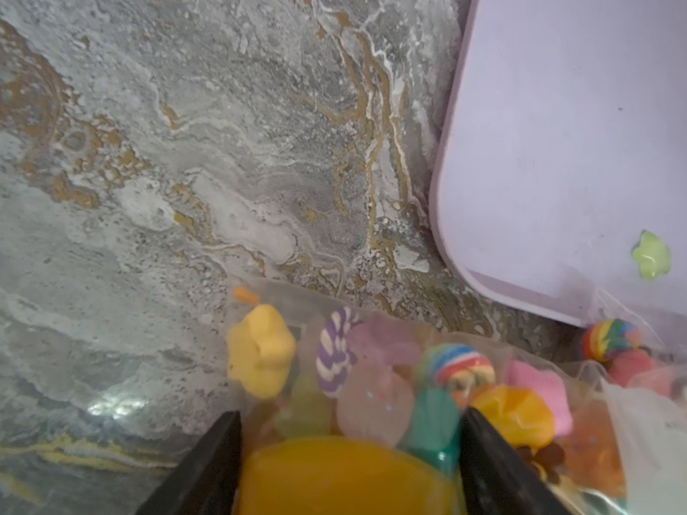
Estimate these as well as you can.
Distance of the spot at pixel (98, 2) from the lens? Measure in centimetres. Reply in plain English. I'd say 9.9 cm.
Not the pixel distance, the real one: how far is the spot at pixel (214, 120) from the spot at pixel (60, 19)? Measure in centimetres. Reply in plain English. It's about 4.9 cm.
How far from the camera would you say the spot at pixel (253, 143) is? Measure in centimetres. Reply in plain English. 11.1 cm or so.
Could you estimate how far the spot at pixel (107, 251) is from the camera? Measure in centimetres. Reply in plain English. Estimated at 10.1 cm.
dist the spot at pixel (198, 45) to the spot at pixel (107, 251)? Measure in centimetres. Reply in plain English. 6.8 cm or so.
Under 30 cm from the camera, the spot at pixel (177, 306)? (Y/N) Y
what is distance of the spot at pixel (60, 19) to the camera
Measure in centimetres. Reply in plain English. Estimated at 9.6 cm.
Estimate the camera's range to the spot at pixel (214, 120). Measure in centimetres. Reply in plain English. 10.8 cm from the camera.
